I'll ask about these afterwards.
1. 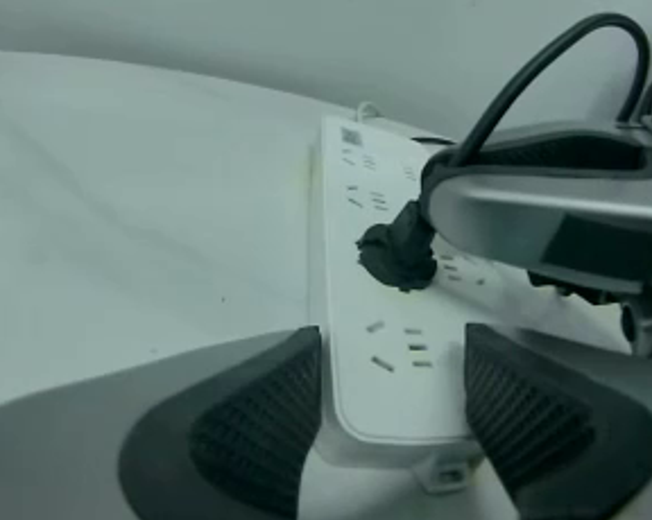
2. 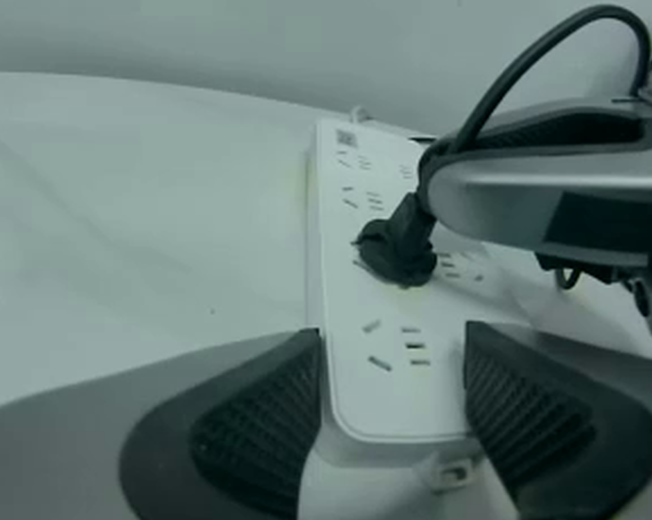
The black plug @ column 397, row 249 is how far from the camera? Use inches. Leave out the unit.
4.8
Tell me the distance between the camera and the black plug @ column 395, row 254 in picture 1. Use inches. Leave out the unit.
4.8
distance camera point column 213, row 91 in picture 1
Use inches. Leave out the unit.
11.3
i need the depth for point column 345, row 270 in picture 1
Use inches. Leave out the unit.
5.0
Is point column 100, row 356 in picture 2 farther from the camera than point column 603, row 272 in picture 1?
yes
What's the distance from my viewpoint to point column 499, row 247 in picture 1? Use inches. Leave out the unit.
4.0
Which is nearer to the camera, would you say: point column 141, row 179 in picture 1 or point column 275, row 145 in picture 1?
point column 141, row 179 in picture 1
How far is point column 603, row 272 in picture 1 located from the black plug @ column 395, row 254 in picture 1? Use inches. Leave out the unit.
2.8
